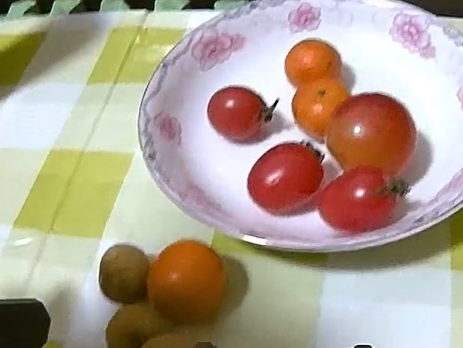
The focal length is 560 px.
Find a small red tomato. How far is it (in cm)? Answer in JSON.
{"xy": [286, 176], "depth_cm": 24.2}
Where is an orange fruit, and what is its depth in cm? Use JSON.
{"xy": [186, 277], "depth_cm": 22.3}
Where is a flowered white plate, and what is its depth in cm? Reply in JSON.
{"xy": [398, 50], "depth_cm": 30.6}
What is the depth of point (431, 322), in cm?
22.9
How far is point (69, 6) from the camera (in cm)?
38.7
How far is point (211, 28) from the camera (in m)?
0.303
